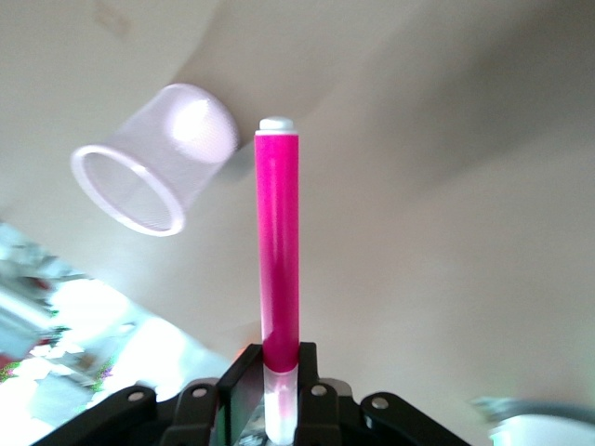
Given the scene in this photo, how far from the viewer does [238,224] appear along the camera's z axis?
1.375 feet

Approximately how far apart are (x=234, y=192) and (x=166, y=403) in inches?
11.10

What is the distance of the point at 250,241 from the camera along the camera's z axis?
43.8 cm

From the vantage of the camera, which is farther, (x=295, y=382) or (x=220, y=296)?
(x=220, y=296)

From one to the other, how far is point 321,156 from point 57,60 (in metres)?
0.26

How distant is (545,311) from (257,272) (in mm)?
330

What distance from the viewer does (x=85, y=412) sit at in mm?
105

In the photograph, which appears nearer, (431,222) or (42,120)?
(431,222)

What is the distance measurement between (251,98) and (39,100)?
25.9cm

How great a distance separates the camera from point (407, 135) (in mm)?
254

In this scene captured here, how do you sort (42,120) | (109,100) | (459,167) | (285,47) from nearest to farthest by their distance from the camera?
1. (285,47)
2. (459,167)
3. (109,100)
4. (42,120)

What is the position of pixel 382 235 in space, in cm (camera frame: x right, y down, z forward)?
(7.8, 0.8, 34.3)

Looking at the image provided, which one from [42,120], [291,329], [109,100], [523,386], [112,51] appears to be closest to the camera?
[291,329]

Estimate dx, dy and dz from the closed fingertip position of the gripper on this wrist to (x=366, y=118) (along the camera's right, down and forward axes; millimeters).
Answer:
(57, -139, 91)

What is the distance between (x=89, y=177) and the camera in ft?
0.91

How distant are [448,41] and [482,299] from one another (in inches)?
10.27

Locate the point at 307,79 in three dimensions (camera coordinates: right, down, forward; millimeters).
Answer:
(5, -102, 249)

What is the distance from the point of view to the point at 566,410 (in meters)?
0.47

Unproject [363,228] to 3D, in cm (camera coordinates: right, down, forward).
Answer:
(6.0, 0.1, 34.6)

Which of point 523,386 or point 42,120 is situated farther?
point 523,386

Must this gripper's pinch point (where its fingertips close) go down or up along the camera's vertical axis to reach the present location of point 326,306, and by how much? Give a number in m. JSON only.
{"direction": "down", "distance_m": 0.046}

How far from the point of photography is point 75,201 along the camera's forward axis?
528 millimetres

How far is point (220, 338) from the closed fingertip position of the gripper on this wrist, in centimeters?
67.3

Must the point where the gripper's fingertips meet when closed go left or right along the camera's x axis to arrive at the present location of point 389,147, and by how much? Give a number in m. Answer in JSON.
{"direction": "right", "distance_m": 0.076}

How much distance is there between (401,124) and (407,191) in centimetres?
6.3

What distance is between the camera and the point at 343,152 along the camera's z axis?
0.29 meters

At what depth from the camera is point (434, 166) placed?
26.6cm
